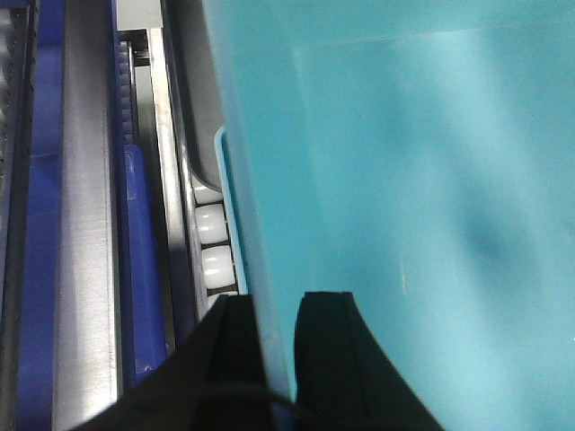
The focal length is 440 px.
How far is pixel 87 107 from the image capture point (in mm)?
356

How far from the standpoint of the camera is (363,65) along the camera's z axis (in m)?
0.217

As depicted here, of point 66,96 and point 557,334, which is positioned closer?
point 557,334

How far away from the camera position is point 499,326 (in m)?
0.200

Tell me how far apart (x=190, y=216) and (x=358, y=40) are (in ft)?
0.736

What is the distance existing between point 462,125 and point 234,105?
0.138 m

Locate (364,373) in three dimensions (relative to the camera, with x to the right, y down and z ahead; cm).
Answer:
(1.6, 3.2, 8.0)

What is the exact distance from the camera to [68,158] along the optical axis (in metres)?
0.333

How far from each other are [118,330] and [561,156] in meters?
0.266

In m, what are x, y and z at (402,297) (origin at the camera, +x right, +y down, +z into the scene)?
(0.057, 0.046, 0.201)

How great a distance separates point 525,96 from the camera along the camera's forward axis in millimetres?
220

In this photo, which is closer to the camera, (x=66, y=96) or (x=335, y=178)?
(x=335, y=178)

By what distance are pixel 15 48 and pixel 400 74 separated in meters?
0.376

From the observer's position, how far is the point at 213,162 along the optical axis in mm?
393

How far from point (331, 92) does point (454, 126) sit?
61 mm

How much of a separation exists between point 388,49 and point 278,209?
0.095 meters

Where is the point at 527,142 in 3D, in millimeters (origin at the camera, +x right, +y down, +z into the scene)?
(121, -26, 217)

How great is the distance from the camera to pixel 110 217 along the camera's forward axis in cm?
31.5

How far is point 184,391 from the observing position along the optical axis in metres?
0.073

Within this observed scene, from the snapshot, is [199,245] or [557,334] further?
[199,245]

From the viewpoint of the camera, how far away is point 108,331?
280mm
